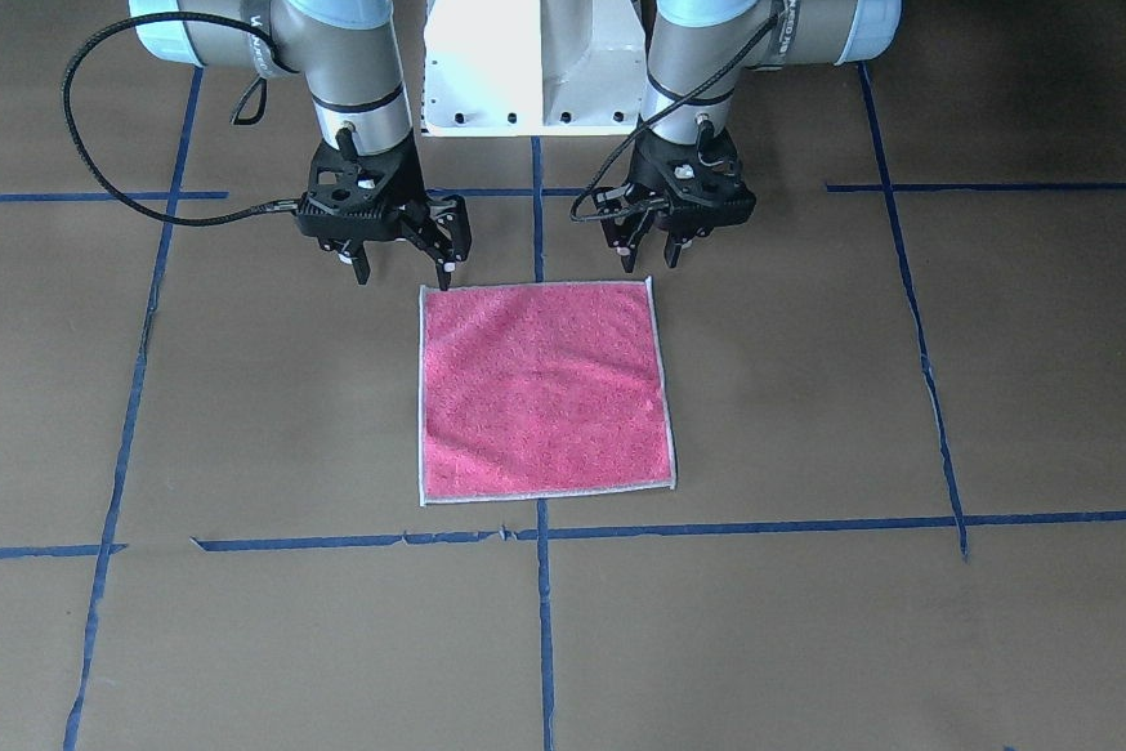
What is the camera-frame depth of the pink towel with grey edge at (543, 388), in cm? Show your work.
Real size ≈ 24.5 cm
Edges: (421, 397), (665, 379)
Apparent size = √((665 − 421)² + (397 − 379)²) = 245 px
Focal length ≈ 890 px
Depth = focal length × real size ÷ apparent size = 890 × 24.5 ÷ 245 = 89.0 cm
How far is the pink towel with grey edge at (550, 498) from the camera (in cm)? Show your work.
Real size ≈ 23.5 cm
Edges: (427, 508), (673, 488)
Apparent size = √((673 − 427)² + (508 − 488)²) = 247 px
Depth = focal length × real size ÷ apparent size = 890 × 23.5 ÷ 247 = 84.7 cm
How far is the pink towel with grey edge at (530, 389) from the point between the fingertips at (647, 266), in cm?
18.0
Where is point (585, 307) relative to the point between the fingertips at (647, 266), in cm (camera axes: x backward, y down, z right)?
-0.5, 4.2, -6.4
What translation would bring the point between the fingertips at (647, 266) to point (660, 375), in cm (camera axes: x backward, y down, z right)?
1.7, 11.5, 1.2
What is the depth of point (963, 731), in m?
0.777
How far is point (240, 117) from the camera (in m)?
1.006
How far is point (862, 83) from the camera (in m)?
1.076
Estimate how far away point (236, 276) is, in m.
0.930
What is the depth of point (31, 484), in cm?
83.5
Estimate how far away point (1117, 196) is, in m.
1.027
